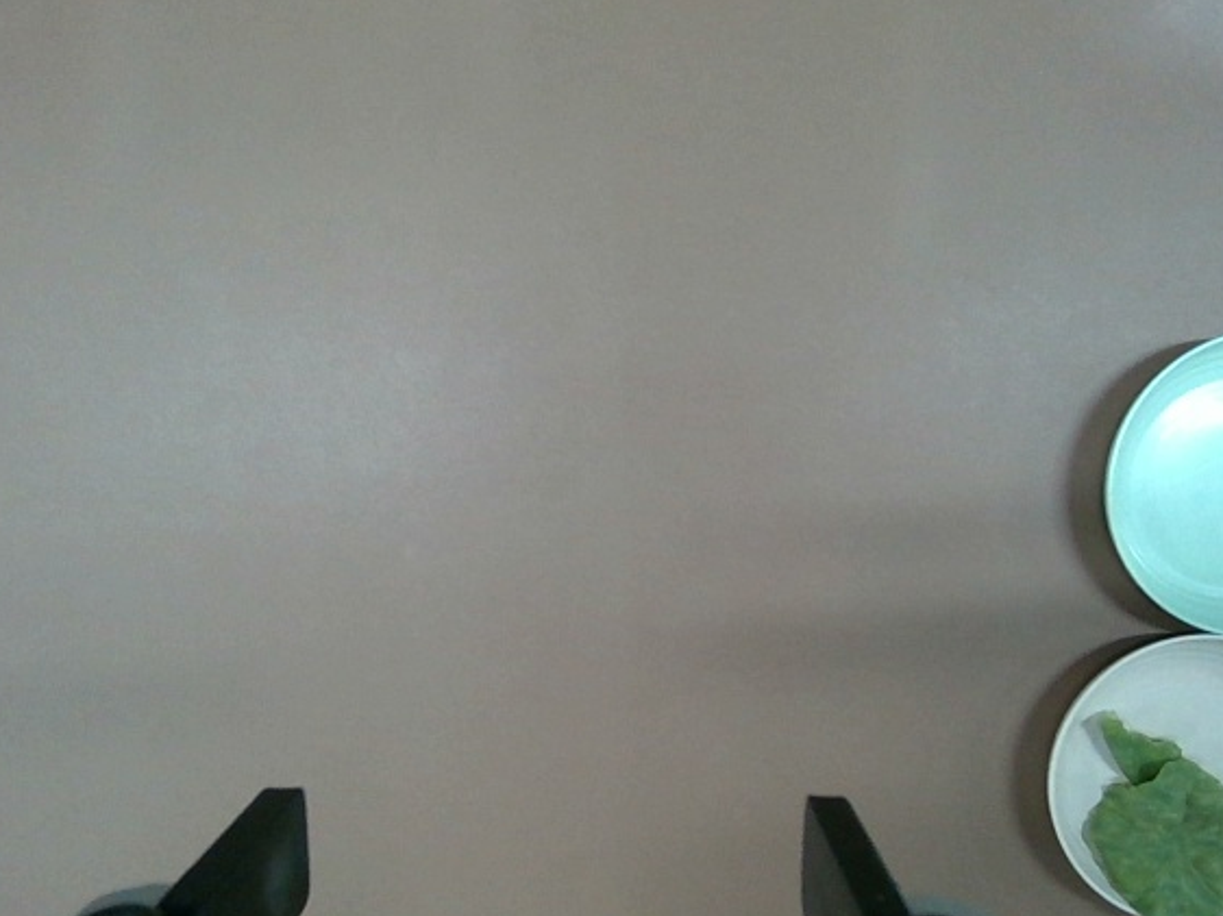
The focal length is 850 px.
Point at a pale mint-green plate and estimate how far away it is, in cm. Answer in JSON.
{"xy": [1204, 455], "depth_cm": 54.8}
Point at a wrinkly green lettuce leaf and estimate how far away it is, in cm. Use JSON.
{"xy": [1160, 834], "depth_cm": 56.1}
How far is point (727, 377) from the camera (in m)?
0.55
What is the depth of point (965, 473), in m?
0.56
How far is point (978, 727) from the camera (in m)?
0.57
